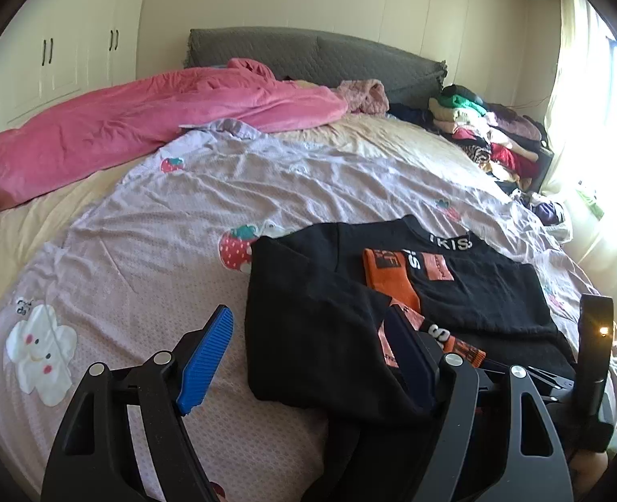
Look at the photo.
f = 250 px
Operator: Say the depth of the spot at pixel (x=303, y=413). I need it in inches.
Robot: approx. 5.8 inches
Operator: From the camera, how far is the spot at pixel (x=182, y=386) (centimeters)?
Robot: approx. 6.2 centimeters
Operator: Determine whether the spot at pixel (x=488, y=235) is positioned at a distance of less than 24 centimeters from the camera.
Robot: no
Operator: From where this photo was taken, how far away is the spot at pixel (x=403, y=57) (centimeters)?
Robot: approx. 144.4 centimeters
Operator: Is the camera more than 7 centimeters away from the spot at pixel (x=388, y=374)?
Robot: yes
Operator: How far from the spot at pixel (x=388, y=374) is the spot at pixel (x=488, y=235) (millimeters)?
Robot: approx. 402 millimeters
